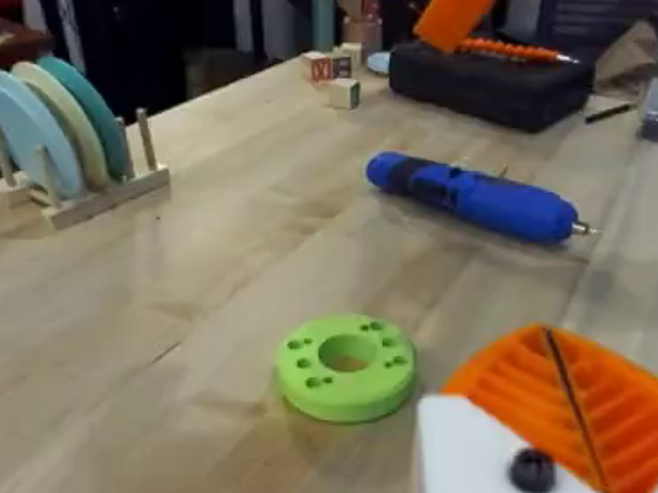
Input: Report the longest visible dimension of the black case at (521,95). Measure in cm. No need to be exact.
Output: It comes to about 26 centimetres.
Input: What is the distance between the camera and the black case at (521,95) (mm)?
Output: About 768 millimetres from the camera.
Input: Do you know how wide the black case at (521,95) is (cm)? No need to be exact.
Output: 8 centimetres
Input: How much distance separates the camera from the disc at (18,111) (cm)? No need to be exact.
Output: Roughly 52 centimetres from the viewpoint.
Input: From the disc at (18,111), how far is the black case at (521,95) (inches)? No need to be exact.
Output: Roughly 21 inches in a straight line.
